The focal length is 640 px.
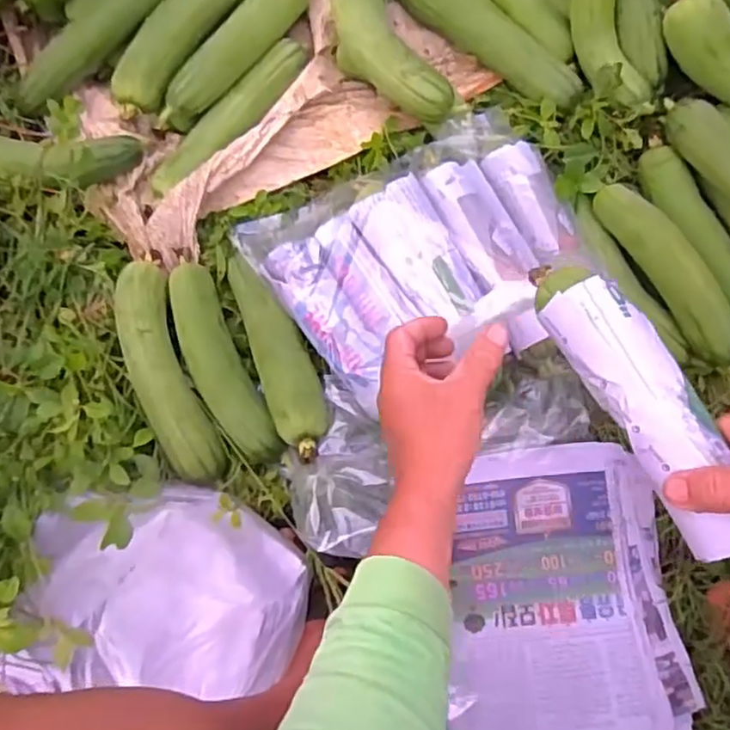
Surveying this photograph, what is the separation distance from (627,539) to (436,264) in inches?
13.53

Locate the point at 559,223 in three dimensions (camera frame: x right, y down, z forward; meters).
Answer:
(0.205, -0.149, 0.667)

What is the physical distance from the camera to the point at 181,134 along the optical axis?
78.4 cm

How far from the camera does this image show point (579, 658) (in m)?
0.62

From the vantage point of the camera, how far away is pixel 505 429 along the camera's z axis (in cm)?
66.2

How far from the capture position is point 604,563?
0.65m

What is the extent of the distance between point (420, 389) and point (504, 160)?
13.11 inches

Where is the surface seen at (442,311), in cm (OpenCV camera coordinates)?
(7.5, -5.1, 61.4)

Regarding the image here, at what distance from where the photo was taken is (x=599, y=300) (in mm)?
433

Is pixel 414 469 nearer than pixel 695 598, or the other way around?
pixel 414 469

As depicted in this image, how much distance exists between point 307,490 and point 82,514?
197mm

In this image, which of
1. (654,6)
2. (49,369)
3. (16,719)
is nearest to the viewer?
(16,719)

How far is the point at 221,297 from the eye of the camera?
2.403ft

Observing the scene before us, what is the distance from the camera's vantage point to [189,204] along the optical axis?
0.73m

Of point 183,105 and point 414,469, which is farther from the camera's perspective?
point 183,105

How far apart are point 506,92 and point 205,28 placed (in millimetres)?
349

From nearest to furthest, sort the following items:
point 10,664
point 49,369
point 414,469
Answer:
1. point 414,469
2. point 10,664
3. point 49,369

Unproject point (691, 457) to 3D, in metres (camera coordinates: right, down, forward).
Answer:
(0.210, 0.059, 0.401)

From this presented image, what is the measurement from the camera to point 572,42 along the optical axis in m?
0.74

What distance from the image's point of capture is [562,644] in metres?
0.63

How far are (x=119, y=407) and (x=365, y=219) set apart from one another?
316 mm

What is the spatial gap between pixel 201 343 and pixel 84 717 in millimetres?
428

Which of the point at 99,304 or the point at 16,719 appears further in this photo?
the point at 99,304
